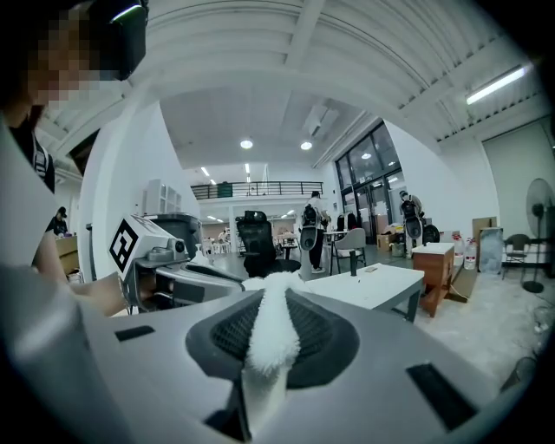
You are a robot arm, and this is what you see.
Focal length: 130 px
Q: Out of the point at (359, 136) and the point at (271, 270), which is closer in?
A: The point at (271, 270)
Q: Out of the point at (386, 245) and the mezzanine railing at (251, 186), which is closer in?
A: The point at (386, 245)
Q: Out of the point at (188, 280) and the point at (385, 175), which is closer in?
A: The point at (188, 280)
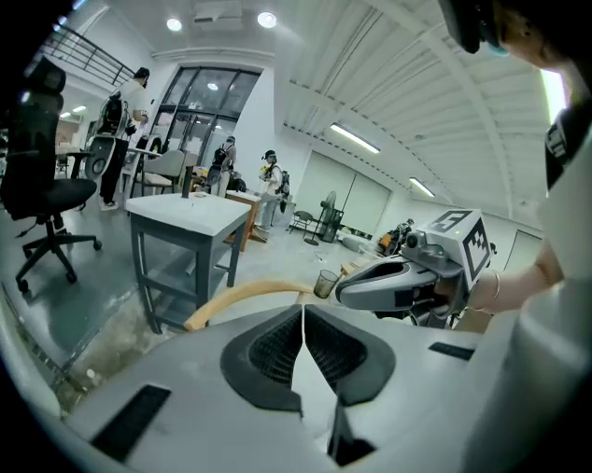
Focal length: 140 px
Q: Out of the grey table at (190, 218) and the point at (204, 130), which is closer in?
A: The grey table at (190, 218)
Q: Out of the point at (281, 257) and the point at (317, 125), which is closer in?
A: The point at (281, 257)
Q: Out of the point at (347, 257) and the point at (403, 197), which is closer in?
A: The point at (347, 257)
